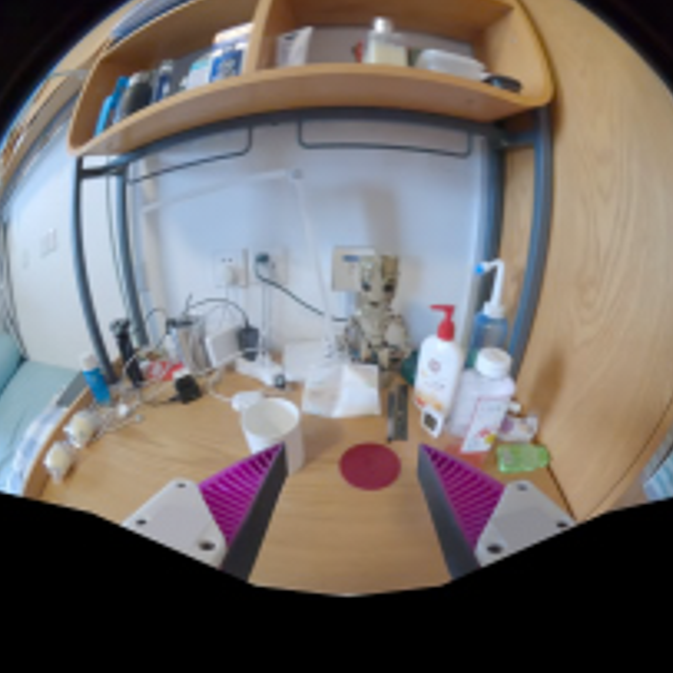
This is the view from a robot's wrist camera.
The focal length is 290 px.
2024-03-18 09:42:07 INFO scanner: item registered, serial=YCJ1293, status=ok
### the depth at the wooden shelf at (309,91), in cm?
about 28.1 cm

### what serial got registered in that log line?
YCJ1293

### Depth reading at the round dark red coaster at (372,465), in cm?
about 38.0 cm

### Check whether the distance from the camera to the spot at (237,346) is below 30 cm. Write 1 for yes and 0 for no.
0

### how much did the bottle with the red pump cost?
can't tell from the photo

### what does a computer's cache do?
it keeps often-used data close at hand so it can be reached faster.

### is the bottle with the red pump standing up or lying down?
it's standing upright on the desk.

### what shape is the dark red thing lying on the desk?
round and flat

